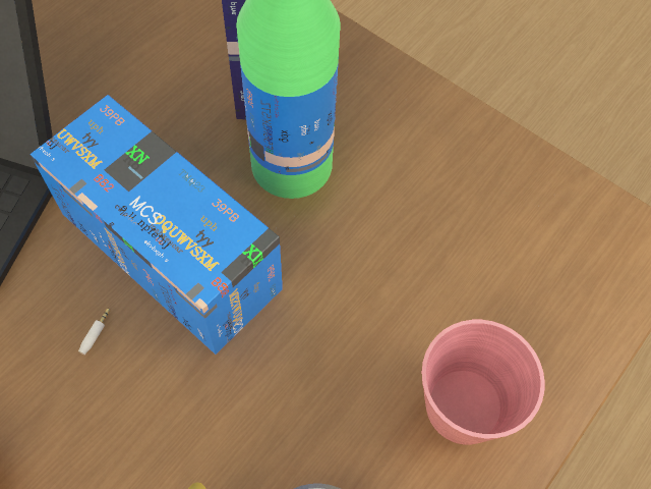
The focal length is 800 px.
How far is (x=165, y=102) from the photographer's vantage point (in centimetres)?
77.8

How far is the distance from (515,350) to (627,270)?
0.560 ft

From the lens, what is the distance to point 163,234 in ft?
1.97

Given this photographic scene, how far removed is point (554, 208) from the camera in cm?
73.4

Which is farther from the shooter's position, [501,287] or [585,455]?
[585,455]

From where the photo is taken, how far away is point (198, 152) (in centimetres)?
75.2

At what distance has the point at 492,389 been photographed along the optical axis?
0.65 metres

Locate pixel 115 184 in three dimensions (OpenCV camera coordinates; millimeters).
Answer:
(-163, -46, 619)

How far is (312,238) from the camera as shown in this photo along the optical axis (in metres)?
0.71

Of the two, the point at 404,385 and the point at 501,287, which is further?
the point at 501,287

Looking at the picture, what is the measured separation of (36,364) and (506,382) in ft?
1.25

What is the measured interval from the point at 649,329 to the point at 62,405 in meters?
0.49

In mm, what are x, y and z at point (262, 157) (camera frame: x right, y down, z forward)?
(-54, -75, 686)

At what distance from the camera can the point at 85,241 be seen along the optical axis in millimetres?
706

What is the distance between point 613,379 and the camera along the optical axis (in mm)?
660

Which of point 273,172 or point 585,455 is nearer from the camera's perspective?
point 273,172

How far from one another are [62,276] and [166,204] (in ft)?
0.47
